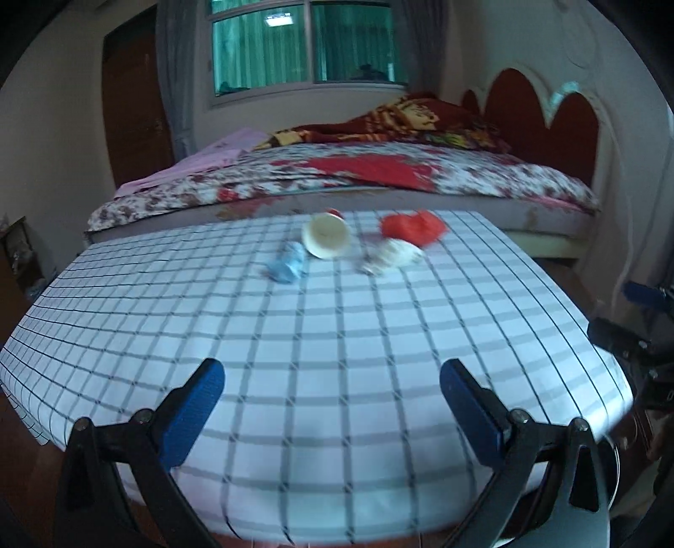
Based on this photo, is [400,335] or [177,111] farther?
[177,111]

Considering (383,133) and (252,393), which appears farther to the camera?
(383,133)

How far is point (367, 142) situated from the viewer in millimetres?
1072

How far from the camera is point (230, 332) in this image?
275 millimetres

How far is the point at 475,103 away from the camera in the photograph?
1.246m

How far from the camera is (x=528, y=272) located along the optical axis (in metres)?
0.321

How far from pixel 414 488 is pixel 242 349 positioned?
0.209m

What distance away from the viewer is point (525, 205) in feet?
1.878

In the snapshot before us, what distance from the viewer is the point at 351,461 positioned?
157 millimetres

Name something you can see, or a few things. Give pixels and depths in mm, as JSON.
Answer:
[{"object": "checked tablecloth", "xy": [338, 337], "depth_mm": 261}]

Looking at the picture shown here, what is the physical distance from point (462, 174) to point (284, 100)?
1668 millimetres

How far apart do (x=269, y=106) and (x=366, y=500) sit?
2.182m

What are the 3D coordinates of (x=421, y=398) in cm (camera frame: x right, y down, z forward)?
(7.9, 9.5, 19.4)

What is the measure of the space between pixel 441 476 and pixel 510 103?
1.707 meters

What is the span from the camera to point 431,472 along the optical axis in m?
0.140

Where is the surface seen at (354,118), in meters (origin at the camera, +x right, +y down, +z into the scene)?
(0.185, -1.201, 1.548)

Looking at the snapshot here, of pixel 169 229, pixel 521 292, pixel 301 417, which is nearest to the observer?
pixel 301 417

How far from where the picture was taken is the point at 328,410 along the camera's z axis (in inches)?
7.67
